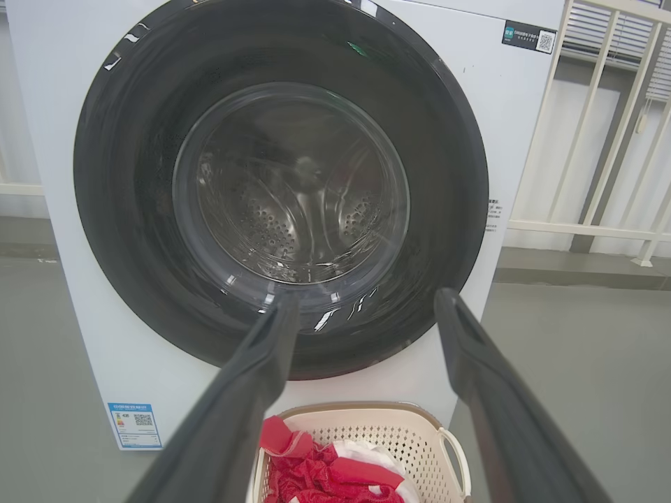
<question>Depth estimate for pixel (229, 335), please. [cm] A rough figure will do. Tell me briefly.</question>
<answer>Looks like 48 cm.</answer>
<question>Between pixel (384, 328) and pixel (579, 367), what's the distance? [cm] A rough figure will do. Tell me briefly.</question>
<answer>roughly 79 cm</answer>
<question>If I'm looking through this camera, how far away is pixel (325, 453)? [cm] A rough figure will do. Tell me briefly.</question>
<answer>Pixel (325, 453) sits about 56 cm away.</answer>
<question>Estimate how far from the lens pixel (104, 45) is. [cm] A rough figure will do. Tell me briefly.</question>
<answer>Roughly 38 cm.</answer>
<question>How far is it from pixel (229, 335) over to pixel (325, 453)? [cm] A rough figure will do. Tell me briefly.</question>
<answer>Estimated: 27 cm.</answer>
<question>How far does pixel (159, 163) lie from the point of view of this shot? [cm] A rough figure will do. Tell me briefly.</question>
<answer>Approximately 42 cm.</answer>
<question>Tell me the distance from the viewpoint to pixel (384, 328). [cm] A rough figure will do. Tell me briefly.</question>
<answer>Looks like 48 cm.</answer>
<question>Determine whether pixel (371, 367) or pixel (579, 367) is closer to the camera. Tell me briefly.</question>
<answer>Looks like pixel (371, 367).</answer>
